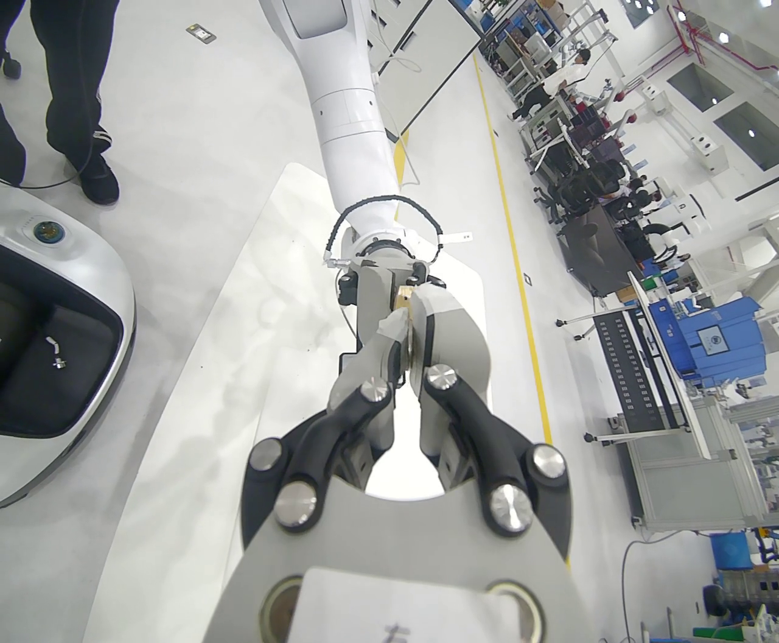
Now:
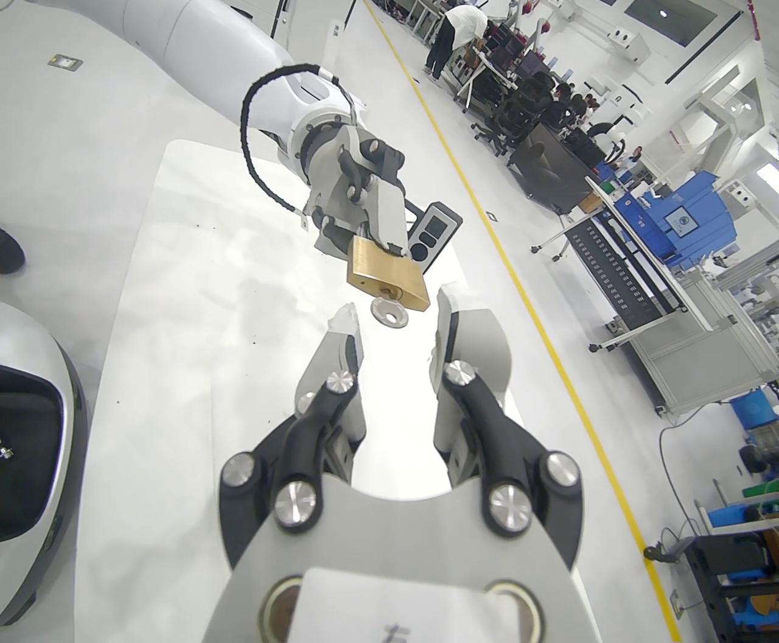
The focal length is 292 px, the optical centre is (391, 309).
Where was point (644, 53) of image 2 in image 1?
[722, 166]
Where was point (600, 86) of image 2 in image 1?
[668, 188]
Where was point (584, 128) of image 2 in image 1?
[641, 223]
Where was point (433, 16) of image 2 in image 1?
[530, 78]
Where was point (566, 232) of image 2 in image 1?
[594, 317]
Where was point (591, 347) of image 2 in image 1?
[587, 436]
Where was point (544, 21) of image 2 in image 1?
[632, 112]
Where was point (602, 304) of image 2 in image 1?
[611, 397]
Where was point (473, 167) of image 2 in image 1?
[524, 228]
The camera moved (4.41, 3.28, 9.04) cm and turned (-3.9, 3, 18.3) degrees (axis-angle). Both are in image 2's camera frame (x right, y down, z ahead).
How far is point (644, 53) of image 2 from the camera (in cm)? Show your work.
Same point in image 1: (722, 166)
Lens distortion: too large to triangulate
Estimated depth: about 463.8 cm
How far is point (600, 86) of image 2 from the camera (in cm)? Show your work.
Same point in image 1: (668, 188)
Lens distortion: too large to triangulate
Estimated depth: about 341.5 cm
